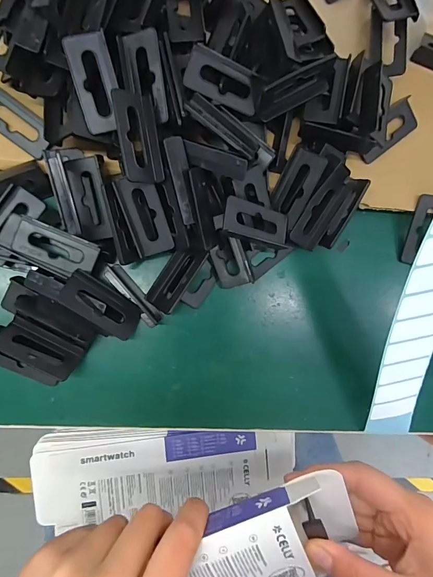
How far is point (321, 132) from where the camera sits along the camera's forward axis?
216 mm

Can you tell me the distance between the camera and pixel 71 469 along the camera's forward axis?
31.7cm

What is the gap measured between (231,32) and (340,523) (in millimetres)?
313

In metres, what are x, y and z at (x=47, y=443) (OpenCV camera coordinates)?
(-0.159, 0.146, 0.323)

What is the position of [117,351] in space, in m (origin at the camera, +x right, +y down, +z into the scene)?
(-0.066, 0.042, 0.229)

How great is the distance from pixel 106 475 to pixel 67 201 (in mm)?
256

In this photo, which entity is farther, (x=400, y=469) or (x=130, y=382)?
(x=400, y=469)

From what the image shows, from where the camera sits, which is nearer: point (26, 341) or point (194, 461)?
point (26, 341)

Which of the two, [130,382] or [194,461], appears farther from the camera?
[194,461]

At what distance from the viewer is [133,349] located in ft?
0.754

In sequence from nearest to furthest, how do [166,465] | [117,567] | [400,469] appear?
[117,567], [166,465], [400,469]

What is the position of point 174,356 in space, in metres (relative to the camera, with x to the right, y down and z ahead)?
(-0.028, 0.046, 0.230)

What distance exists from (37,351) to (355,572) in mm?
224

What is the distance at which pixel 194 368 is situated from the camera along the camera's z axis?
0.233 metres

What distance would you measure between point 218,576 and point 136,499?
156 mm

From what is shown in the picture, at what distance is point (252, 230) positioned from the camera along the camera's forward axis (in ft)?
0.672

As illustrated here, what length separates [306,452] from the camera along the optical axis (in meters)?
0.392

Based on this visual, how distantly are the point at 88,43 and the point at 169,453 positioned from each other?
322mm

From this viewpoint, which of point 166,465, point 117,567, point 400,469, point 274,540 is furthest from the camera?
point 400,469

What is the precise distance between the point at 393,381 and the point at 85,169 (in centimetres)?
22.1

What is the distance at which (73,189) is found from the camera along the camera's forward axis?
20.4 cm

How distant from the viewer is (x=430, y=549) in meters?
0.189

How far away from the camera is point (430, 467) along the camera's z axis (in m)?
1.014
